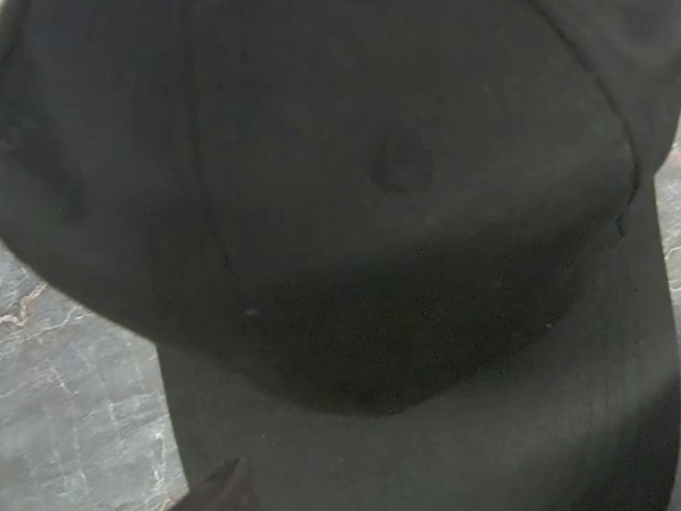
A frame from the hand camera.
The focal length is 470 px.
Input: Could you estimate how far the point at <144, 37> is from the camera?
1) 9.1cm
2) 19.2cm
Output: 1) 9.1cm
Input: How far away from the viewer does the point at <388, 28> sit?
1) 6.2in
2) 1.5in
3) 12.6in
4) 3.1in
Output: 4) 3.1in
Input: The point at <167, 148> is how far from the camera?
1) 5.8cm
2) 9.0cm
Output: 2) 9.0cm
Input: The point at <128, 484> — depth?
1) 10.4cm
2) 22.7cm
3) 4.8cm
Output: 2) 22.7cm
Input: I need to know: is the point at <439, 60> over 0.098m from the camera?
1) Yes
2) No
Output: 2) No
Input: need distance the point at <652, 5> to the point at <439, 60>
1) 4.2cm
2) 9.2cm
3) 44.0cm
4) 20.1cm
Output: 1) 4.2cm
